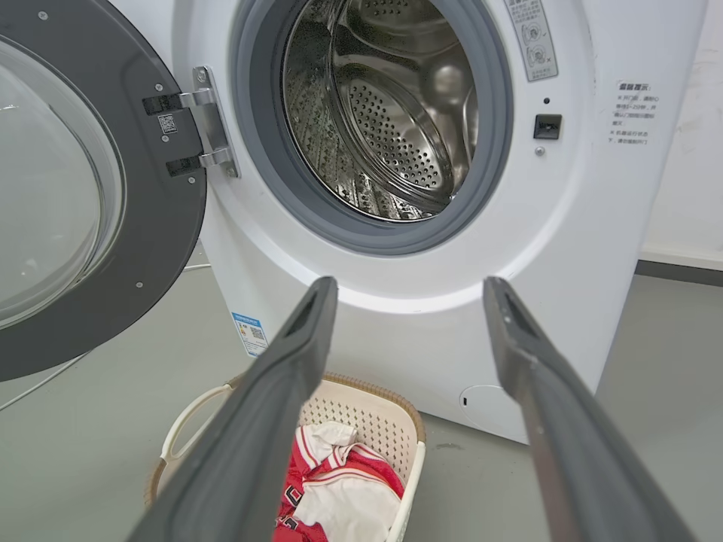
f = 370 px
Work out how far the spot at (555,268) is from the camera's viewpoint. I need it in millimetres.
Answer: The spot at (555,268) appears at a camera distance of 364 mm.
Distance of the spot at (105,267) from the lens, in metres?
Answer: The camera sees the spot at (105,267) at a depth of 0.485 m.
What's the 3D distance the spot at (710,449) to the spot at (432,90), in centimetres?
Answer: The spot at (710,449) and the spot at (432,90) sit about 77.5 cm from each other.
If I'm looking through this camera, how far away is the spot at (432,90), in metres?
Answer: Seen from the camera, the spot at (432,90) lies at a depth of 0.714 m.
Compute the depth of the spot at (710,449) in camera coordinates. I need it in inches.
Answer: Seen from the camera, the spot at (710,449) lies at a depth of 19.7 in.
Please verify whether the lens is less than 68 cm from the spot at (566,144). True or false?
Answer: true
